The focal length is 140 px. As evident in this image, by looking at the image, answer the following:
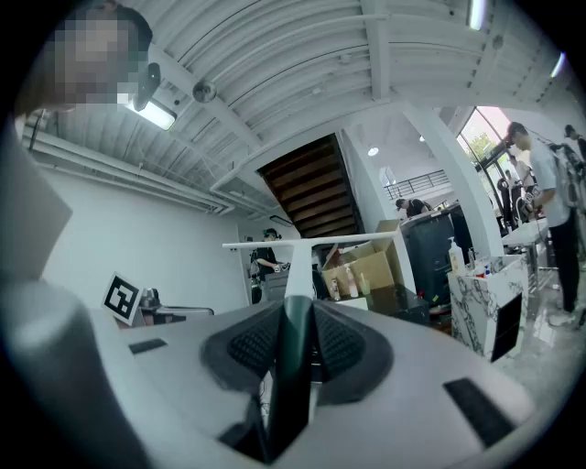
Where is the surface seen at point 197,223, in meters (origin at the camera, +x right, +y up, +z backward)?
(-1.875, 0.173, -2.252)

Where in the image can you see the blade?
(301,243)

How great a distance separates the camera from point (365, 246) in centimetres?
150.5

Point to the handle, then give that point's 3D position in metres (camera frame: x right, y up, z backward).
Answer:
[296,353], at (-0.001, -0.082, -0.077)

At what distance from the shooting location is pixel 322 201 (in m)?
2.581

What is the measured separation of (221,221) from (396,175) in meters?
6.688

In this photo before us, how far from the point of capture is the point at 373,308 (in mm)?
662

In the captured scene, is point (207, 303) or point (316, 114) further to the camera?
point (207, 303)

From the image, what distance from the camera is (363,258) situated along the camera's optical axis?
99.9cm

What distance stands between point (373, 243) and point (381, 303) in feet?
2.882

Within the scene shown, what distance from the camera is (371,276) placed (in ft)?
3.215

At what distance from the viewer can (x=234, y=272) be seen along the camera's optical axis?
2667 mm

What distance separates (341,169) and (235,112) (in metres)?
1.705

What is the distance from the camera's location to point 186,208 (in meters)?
2.116

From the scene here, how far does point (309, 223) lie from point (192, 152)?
245.0 cm

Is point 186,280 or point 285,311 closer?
point 285,311

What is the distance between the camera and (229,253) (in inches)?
106.54

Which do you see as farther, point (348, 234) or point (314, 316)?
point (348, 234)

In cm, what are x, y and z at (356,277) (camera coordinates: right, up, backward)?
(46.9, -34.9, -102.0)
